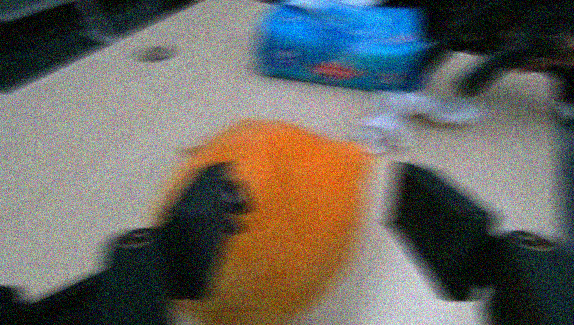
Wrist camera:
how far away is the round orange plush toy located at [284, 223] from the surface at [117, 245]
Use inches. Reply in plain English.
The Euclidean distance from the surface at [117, 245] to the round orange plush toy located at [284, 223] measures 3.5in.
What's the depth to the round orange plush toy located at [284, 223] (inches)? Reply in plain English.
Judging by eye, the round orange plush toy located at [284, 223] is 5.6in from the camera.
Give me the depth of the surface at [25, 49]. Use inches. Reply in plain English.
Seen from the camera, the surface at [25, 49] lies at a depth of 68.5in.
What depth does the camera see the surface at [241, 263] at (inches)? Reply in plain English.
The camera depth at the surface at [241, 263] is 5.2in.
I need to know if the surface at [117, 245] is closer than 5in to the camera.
yep
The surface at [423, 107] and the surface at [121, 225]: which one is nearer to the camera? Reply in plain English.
Of the surface at [423, 107] and the surface at [121, 225], the lower depth value goes to the surface at [121, 225].
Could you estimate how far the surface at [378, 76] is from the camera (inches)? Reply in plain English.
Relative to the camera, the surface at [378, 76] sits at a depth of 14.0in.
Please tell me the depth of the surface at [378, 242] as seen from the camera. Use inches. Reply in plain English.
Along the camera's viewing axis, the surface at [378, 242] is 9.4in out.
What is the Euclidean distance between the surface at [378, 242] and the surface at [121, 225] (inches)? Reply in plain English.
The 3D distance between the surface at [378, 242] and the surface at [121, 225] comes to 8.5in.
